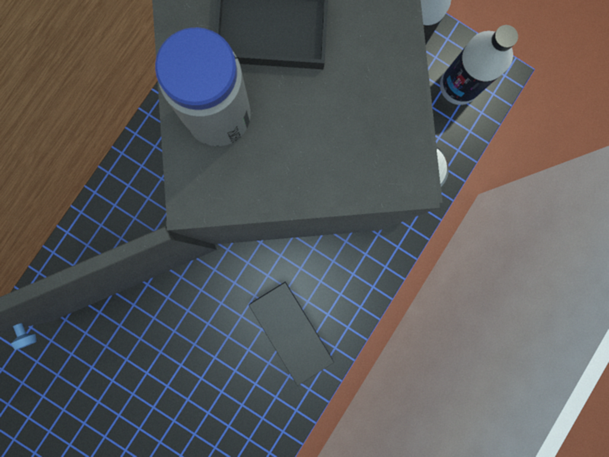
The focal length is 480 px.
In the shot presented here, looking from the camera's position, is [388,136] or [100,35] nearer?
[388,136]

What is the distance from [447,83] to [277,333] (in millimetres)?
473

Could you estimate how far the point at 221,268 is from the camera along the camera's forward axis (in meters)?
0.767

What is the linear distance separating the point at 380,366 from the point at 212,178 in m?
1.076

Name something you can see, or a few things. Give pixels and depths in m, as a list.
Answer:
- box [291, 333]: 0.723 m
- jar [204, 85]: 0.353 m
- bottle [479, 65]: 0.673 m

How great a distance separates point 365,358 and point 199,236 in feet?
3.346

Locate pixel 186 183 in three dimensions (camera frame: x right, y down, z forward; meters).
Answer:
(-0.114, -0.043, 0.467)

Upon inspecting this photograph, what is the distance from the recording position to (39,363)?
74.6cm

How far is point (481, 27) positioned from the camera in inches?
61.46

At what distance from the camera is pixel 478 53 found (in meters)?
0.667

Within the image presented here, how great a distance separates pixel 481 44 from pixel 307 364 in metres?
0.516

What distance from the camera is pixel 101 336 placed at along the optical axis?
75.3 centimetres

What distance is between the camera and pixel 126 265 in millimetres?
505

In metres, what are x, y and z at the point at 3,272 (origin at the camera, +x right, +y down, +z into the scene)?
(-0.815, 0.118, 1.309)

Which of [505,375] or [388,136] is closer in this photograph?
[388,136]

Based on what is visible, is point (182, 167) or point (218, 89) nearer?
point (218, 89)

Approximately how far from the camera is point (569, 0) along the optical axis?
1579mm

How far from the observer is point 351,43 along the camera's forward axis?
0.484m
